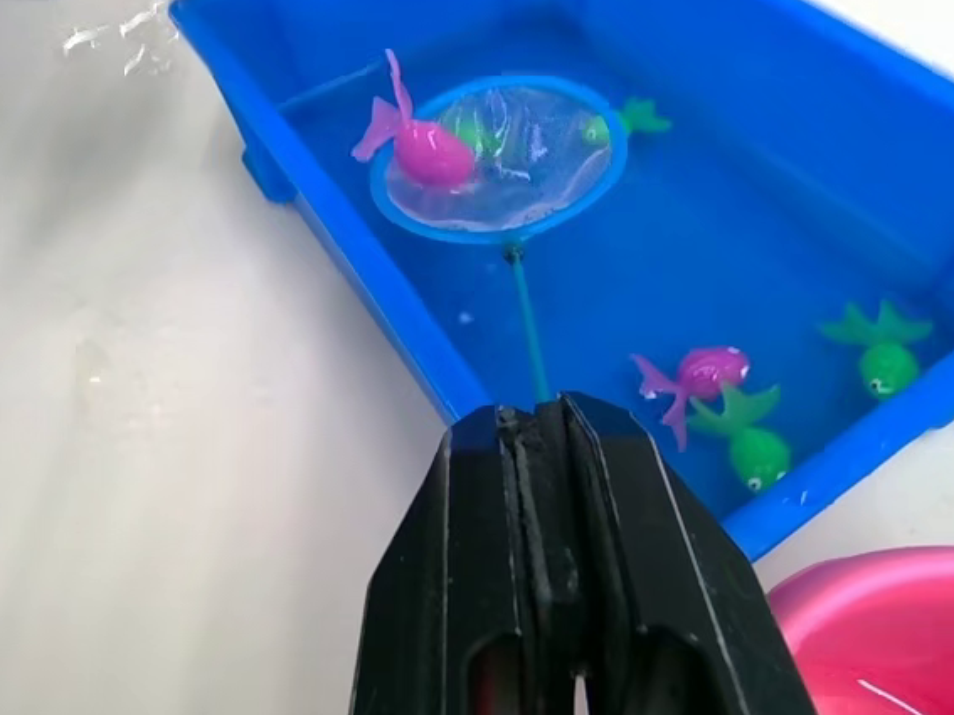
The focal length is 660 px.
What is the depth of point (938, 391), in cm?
15.6
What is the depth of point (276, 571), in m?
0.205
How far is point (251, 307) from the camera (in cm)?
25.9
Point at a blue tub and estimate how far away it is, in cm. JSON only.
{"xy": [761, 177], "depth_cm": 25.8}
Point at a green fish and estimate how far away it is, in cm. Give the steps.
Location: (761, 456)
Edges: (730, 386), (749, 489)
Size in pixels = sqrt((749 - 730)^2 + (489 - 386)^2) = 105 px
True size: about 3.3 cm
Depth = focal length * true size / size in pixels = 660 * 3.3 / 105 = 20.7 cm
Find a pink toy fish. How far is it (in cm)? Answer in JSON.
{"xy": [431, 157], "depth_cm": 20.5}
